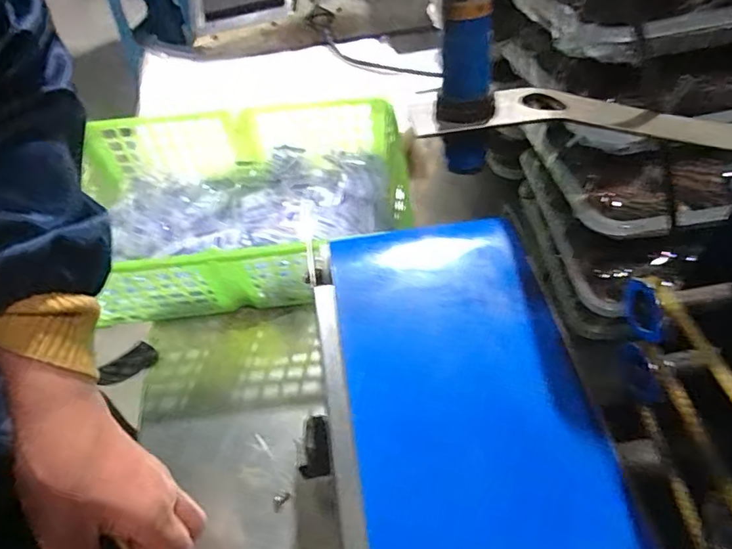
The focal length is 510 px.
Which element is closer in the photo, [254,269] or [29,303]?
[29,303]

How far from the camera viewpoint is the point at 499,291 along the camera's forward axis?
1.095ft

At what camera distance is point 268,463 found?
424 millimetres

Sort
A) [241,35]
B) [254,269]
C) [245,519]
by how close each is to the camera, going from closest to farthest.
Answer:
[245,519] < [254,269] < [241,35]

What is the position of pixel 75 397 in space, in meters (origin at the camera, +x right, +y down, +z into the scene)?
(-0.164, 0.070, 0.305)

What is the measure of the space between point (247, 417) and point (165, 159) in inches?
12.71

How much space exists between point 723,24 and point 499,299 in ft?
0.690

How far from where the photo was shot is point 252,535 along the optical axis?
0.396 m

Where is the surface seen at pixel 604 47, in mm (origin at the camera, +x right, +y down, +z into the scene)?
(147, -140, 305)

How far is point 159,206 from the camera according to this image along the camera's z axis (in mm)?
575

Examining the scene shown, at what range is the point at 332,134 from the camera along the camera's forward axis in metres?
0.591

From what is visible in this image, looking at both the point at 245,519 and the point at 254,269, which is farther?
the point at 254,269

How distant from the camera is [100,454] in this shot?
0.305 metres

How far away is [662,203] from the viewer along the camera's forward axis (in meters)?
0.359

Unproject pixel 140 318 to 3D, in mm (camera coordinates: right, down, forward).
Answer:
(-218, 43, 521)

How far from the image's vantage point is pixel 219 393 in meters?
0.472

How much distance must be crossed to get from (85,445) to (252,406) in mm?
169

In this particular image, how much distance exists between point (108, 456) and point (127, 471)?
0.014 metres

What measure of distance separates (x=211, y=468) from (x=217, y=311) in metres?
0.153

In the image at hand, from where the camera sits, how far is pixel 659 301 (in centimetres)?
22.8

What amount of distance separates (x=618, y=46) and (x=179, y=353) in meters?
0.442

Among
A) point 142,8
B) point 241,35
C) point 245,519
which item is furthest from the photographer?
point 142,8

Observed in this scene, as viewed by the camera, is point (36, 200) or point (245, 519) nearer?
point (36, 200)
